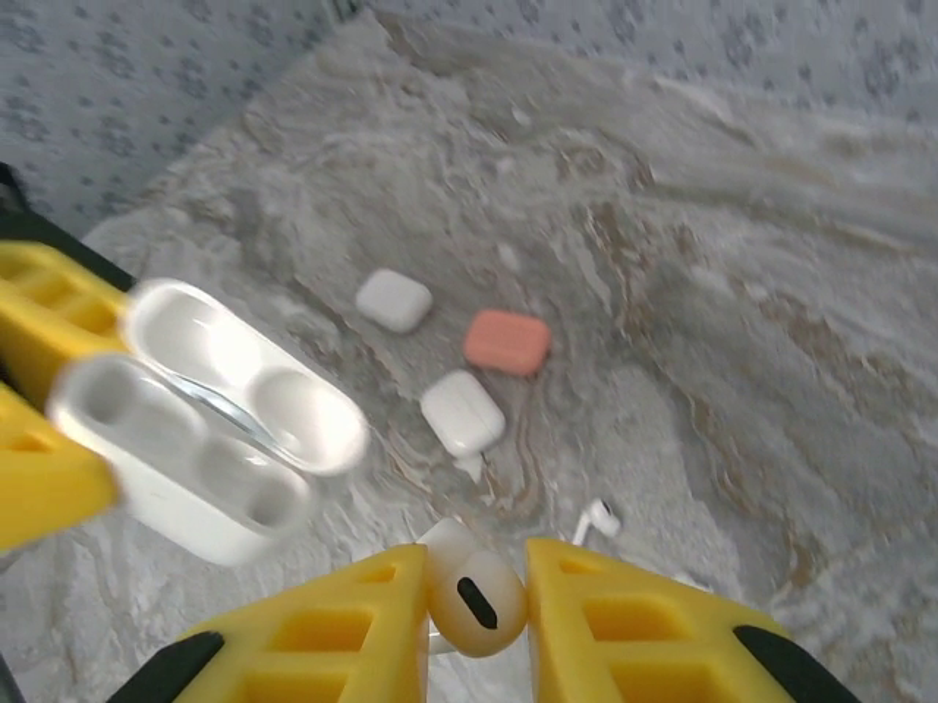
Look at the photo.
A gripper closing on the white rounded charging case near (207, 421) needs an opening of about 2.2 in.
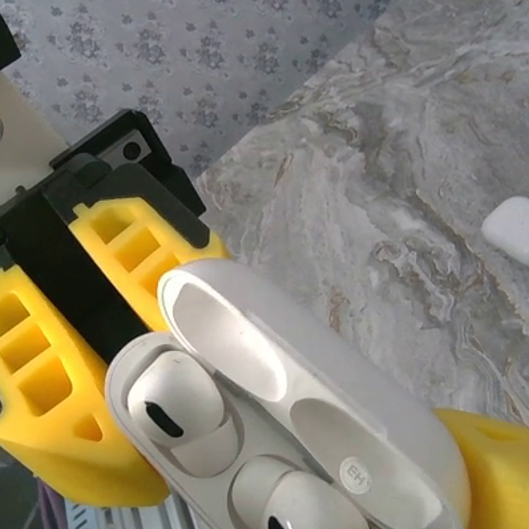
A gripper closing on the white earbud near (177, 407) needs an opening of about 0.5 in.
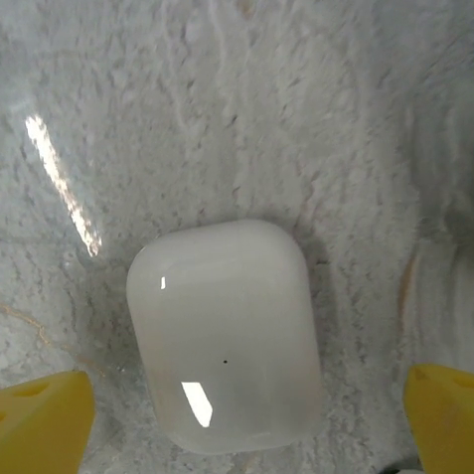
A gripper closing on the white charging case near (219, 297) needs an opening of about 1.7 in.
